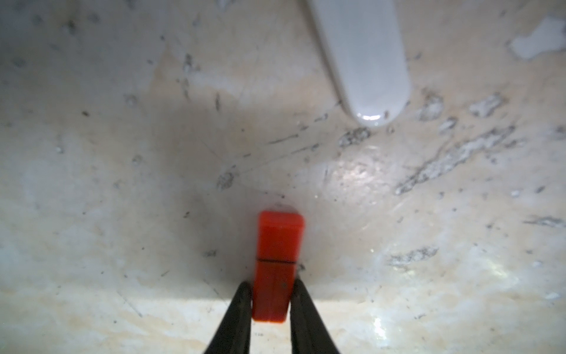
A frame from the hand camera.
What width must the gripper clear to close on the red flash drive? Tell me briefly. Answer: About 0.015 m.
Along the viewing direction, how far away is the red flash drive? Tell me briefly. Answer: Looks like 0.068 m.
